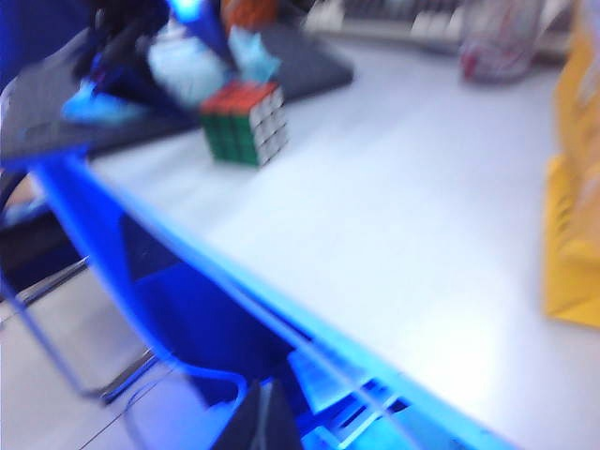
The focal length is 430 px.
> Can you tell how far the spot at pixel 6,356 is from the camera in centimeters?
124.7 centimetres
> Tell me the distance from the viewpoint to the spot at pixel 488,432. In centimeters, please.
19.3 centimetres
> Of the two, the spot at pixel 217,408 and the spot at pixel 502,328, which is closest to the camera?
The spot at pixel 502,328
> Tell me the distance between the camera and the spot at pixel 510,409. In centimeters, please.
19.8 centimetres
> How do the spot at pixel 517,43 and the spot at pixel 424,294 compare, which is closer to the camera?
The spot at pixel 424,294
